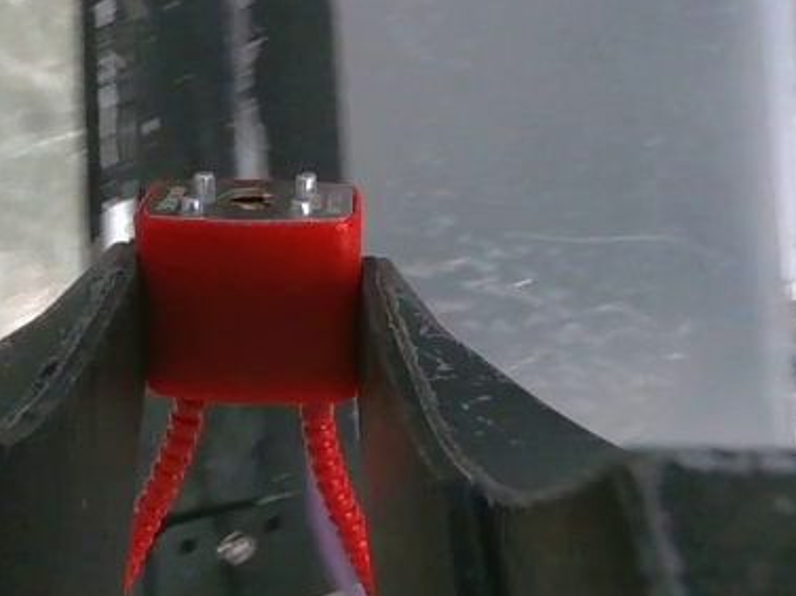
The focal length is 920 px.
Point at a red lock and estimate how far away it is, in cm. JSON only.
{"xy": [248, 246], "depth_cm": 12.9}
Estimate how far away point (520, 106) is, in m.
0.505
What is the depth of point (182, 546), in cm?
37.3
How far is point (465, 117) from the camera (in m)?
0.481
